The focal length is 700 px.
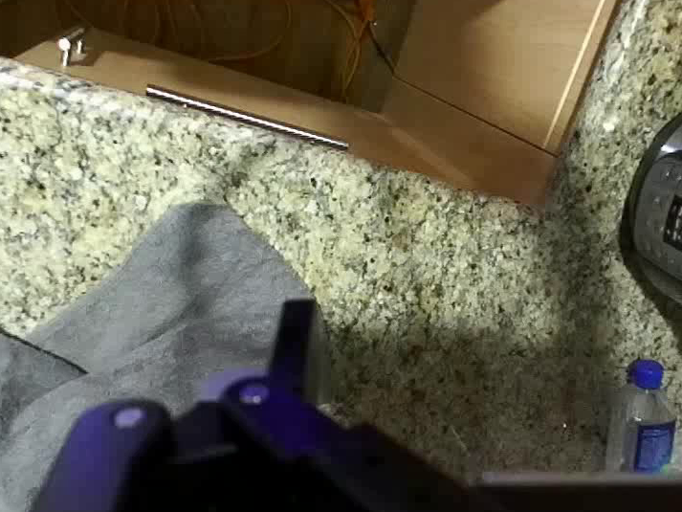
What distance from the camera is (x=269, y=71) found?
143.3 centimetres

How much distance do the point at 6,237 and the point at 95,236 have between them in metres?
0.069

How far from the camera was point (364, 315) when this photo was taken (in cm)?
70.5

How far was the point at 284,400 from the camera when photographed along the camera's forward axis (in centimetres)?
11.4

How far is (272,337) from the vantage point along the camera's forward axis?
63.6 cm

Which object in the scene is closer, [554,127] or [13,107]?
[13,107]

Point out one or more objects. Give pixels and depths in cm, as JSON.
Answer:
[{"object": "granite counter", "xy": [42, 162], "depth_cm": 58.8}]

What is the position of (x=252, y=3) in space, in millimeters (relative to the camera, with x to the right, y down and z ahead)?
(-172, -493, 1384)

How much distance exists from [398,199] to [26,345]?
13.86 inches

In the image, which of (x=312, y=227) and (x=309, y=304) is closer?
(x=309, y=304)

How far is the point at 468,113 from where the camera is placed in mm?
1024

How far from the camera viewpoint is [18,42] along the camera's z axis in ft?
4.350

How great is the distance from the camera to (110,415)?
0.107m

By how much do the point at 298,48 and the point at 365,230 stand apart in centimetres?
86.3

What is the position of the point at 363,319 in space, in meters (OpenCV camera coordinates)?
(0.023, 0.064, 0.706)

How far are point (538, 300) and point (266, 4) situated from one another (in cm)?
91.4

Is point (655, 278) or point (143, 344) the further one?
point (655, 278)

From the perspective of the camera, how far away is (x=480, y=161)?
92.0cm
